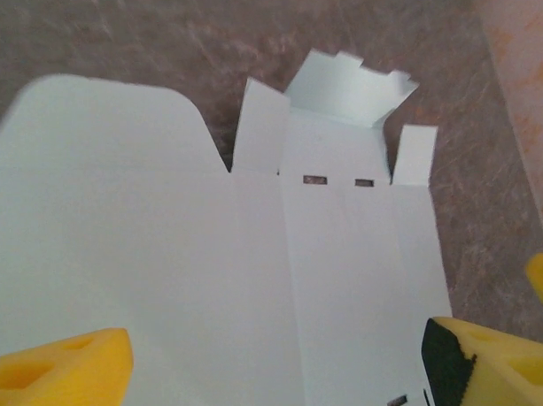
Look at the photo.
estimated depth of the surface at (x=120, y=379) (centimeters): 8.6
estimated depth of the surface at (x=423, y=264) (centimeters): 26.8
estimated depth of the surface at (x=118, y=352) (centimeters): 8.6
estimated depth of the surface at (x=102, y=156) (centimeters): 15.3
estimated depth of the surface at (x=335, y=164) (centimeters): 23.5
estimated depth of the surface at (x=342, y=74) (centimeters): 20.9
